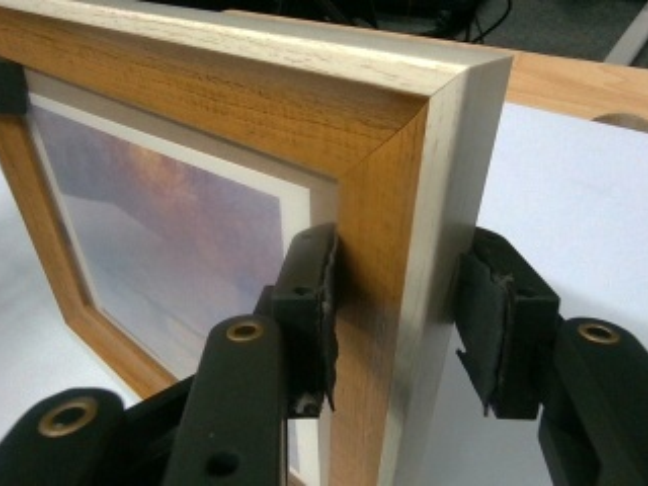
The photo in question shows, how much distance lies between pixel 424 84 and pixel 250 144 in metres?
0.046

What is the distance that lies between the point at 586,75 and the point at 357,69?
0.374 metres

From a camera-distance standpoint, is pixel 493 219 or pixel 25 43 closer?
pixel 25 43

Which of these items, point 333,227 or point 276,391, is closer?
point 276,391

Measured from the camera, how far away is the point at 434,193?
7.3 centimetres

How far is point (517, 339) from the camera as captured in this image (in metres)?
0.072

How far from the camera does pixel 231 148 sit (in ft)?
0.367

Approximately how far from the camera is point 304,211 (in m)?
0.101

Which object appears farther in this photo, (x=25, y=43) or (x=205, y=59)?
(x=25, y=43)

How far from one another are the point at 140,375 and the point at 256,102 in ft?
0.668

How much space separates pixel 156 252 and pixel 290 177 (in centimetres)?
10.6

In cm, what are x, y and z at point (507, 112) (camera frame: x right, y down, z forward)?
(14.0, -10.0, 32.7)

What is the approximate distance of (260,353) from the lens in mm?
64

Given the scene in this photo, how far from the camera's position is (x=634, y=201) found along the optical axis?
251mm

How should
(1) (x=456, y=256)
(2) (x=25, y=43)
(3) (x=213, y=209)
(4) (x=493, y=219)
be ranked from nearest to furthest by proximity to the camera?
(1) (x=456, y=256)
(3) (x=213, y=209)
(2) (x=25, y=43)
(4) (x=493, y=219)

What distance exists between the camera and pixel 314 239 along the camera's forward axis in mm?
91

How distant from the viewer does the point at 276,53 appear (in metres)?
0.081

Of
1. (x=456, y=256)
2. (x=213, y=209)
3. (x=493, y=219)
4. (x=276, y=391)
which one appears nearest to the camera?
(x=276, y=391)

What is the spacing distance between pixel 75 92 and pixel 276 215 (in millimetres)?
117

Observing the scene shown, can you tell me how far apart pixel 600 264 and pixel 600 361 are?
0.683 ft

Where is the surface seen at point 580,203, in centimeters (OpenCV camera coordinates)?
(15.8, -2.4, 26.1)

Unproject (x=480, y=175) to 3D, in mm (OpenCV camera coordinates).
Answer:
(30, -13, 82)

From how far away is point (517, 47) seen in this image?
54.05 inches
